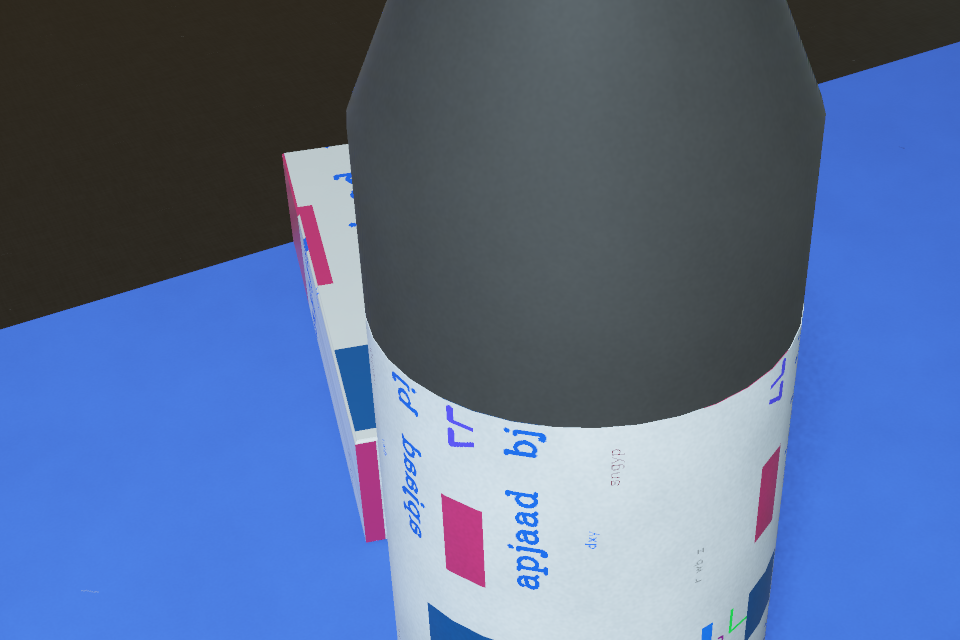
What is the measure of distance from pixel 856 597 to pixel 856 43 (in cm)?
196.0

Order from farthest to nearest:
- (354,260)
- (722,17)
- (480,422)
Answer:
(354,260)
(480,422)
(722,17)

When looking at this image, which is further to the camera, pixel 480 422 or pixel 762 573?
pixel 762 573

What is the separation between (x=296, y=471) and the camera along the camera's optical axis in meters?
0.440

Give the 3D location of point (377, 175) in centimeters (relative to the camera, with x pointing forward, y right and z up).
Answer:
(21.4, -1.5, 2.2)

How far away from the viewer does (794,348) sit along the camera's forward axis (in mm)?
239

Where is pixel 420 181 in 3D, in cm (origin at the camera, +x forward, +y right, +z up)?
(20.7, -0.9, 2.0)

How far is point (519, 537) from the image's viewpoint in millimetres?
236

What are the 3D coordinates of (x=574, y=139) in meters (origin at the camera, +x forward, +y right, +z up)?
(0.197, 0.013, 0.025)

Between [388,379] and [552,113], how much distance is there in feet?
0.205

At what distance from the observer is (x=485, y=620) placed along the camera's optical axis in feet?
0.827

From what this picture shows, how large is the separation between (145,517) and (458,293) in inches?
9.53

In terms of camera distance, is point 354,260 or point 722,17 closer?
point 722,17

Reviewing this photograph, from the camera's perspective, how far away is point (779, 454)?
0.249 meters

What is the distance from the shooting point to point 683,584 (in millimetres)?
245

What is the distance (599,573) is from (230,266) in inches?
12.71

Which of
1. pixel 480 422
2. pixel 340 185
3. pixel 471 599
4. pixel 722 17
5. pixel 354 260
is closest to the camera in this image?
pixel 722 17

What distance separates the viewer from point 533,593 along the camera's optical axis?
0.243m

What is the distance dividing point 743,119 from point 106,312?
0.355 metres

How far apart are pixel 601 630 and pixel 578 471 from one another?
37 millimetres

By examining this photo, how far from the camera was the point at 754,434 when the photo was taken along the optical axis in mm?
235

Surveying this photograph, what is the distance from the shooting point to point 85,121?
2.103 meters
